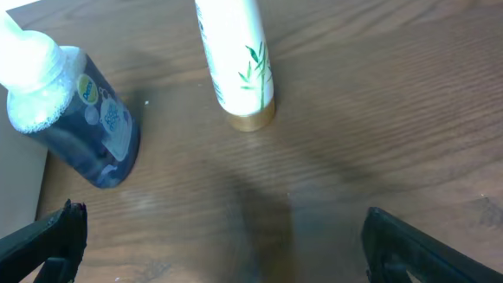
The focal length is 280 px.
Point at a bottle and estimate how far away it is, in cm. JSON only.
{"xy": [230, 27], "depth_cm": 17.2}
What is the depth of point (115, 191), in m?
0.247
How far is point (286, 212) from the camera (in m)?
0.203
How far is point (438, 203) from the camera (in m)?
0.185
